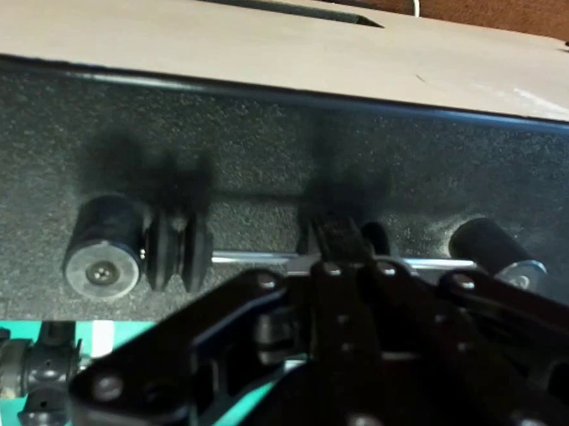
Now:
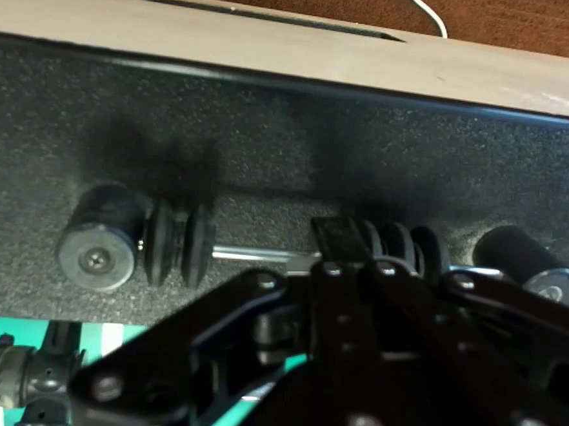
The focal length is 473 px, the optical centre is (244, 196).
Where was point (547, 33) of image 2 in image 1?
[516, 0]
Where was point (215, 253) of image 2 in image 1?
[214, 258]
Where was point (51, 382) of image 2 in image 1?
[51, 372]
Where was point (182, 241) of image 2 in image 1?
[182, 249]
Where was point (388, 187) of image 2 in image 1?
[372, 188]
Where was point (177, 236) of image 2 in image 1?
[177, 246]
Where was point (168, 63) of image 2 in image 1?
[163, 79]
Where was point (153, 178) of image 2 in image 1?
[150, 187]
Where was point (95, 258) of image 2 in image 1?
[101, 271]
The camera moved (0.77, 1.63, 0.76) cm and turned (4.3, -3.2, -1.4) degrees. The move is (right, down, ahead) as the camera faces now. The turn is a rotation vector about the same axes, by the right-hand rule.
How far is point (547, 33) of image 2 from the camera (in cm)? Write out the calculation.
In image 1: (516, 0)
Lens distortion: small
Corrected for the turn = (516, 0) rotated by (-4.3, 3.2, 1.4) degrees = (549, 41)
Disparity in y = 41 − 33 = 8 px, too small to triangulate
Depth by eye ≈ 103.6 cm
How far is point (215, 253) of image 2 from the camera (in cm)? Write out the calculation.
In image 1: (214, 258)
Lens distortion: small
Corrected for the turn = (214, 258) rotated by (-4.3, 3.2, 1.4) degrees = (238, 294)
Disparity in y = 294 − 253 = 41 px
Pixels from centre = 294 − 196 = 98 px
Depth = (focal length × move down − pixels from centre × move ahead) ÷ disparity = (473 × 1.63 − 98 × 0.76) ÷ 41 = (770.99 − 74.48) ÷ 41 = 696.51 ÷ 41 = 17.0 cm
